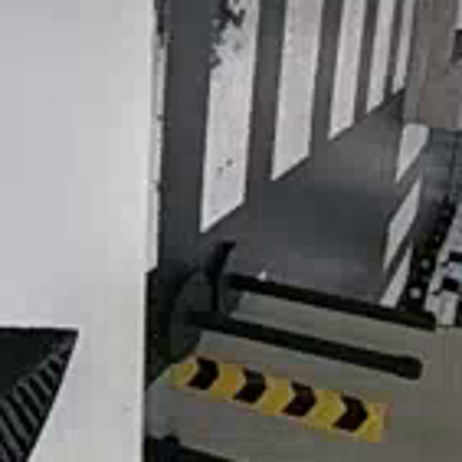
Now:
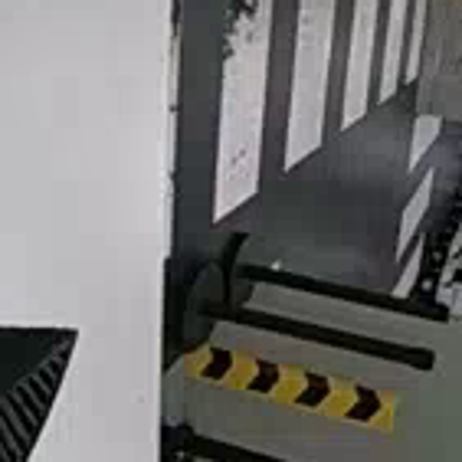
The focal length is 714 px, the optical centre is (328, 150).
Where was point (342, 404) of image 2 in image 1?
[329, 414]
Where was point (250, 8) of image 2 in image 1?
[237, 17]
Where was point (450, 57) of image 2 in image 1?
[437, 66]
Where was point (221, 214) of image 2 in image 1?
[208, 224]
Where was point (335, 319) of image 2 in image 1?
[323, 328]
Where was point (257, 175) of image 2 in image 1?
[244, 184]
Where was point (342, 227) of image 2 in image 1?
[330, 236]
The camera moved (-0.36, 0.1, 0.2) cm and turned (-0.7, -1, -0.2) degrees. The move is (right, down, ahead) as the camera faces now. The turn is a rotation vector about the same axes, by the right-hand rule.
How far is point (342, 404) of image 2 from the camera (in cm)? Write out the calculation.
Same point in image 1: (329, 414)
Lens distortion: small
Corrected for the turn = (329, 414) rotated by (0.7, 1, 0.2) degrees = (341, 404)
Disparity in x = 341 − 342 = -1 px, too small to triangulate
Depth by eye ≈ 249.9 cm
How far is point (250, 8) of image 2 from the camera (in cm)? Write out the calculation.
Same point in image 1: (237, 17)
Lens distortion: small
Corrected for the turn = (237, 17) rotated by (0.7, 1, 0.2) degrees = (250, 8)
Disparity in x = 250 − 250 = 0 px, too small to triangulate
Depth by eye ≈ 264.2 cm
